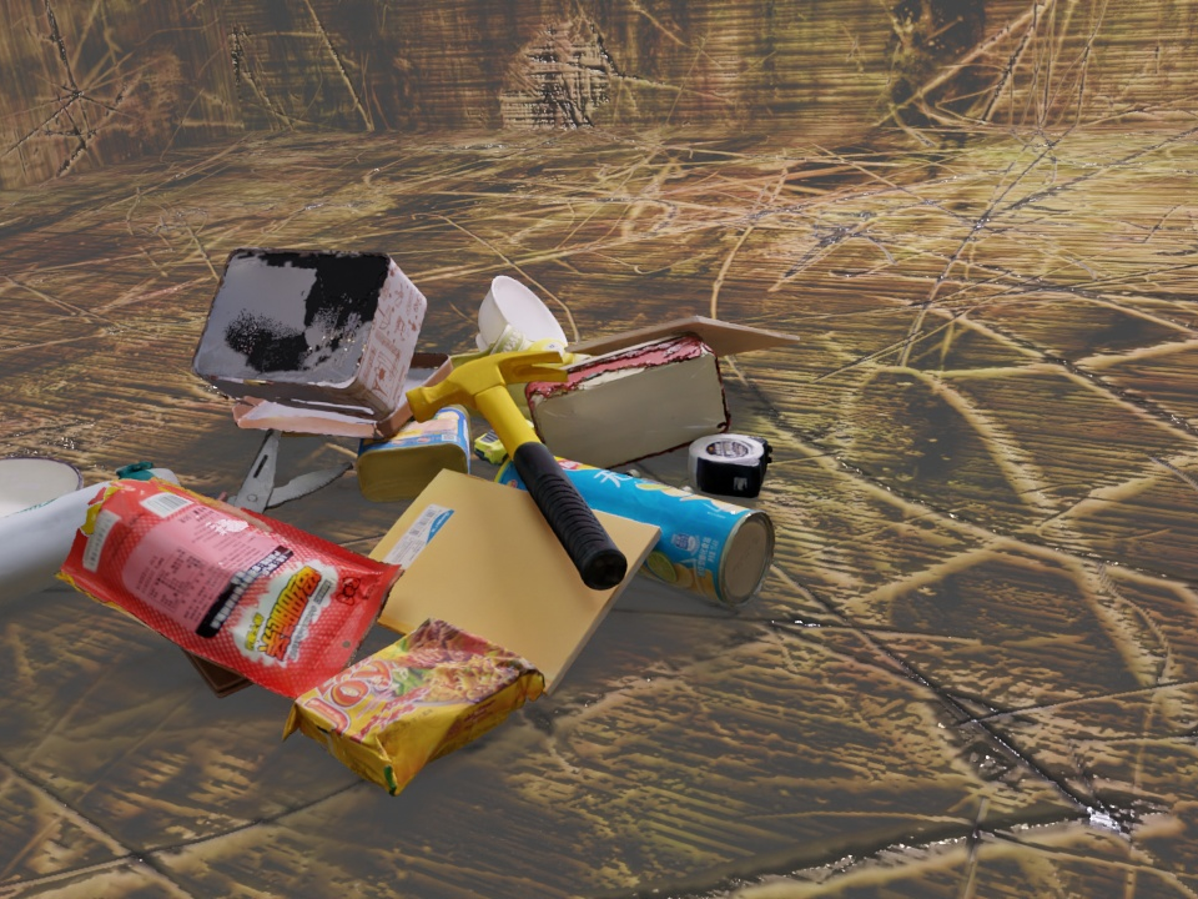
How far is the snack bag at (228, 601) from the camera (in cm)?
77.4
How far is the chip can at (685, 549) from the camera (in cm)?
84.4
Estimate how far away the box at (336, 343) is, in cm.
104.1
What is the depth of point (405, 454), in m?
0.990
